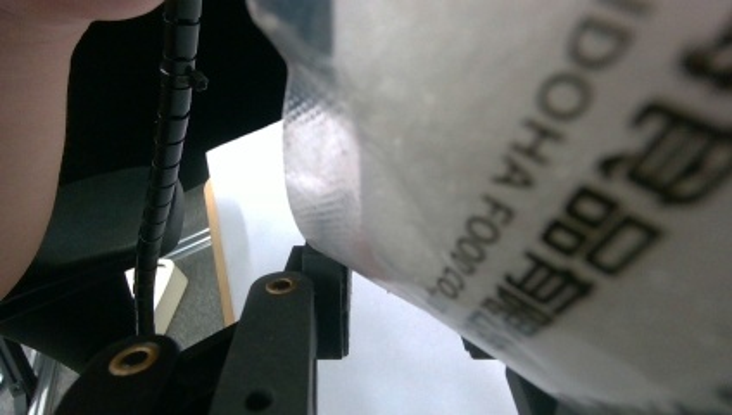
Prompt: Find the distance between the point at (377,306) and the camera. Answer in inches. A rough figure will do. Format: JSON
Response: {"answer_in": 9}

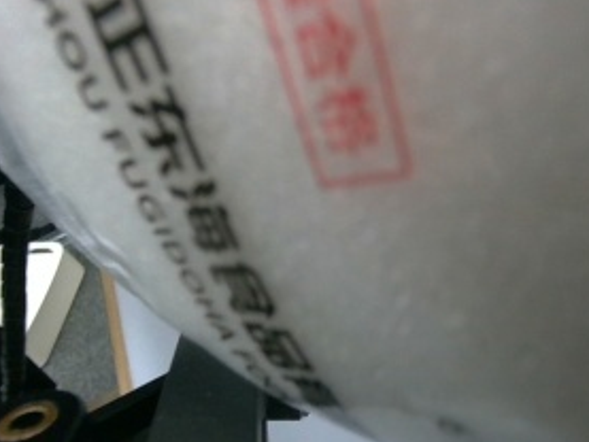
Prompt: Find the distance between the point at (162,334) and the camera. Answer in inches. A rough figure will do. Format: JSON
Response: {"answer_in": 8}

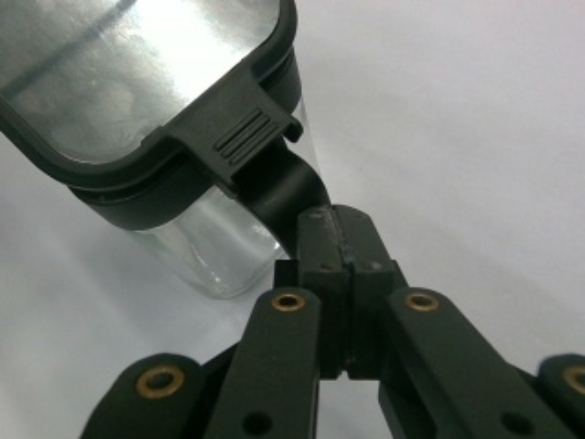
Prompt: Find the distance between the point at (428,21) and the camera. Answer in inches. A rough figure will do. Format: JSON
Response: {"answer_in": 9}

